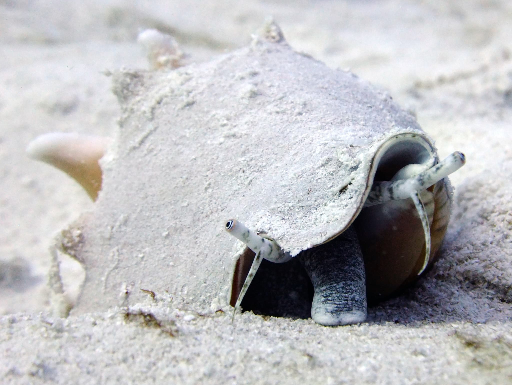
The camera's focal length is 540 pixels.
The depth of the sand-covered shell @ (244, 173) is 19.1 cm.
